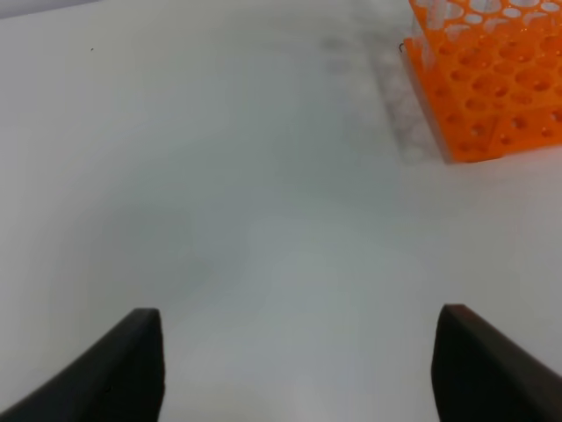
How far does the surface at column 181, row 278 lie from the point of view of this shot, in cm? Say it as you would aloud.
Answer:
Thirty-nine centimetres
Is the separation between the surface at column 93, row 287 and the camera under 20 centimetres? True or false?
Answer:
False
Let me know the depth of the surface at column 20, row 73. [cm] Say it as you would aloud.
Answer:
Fifty-five centimetres
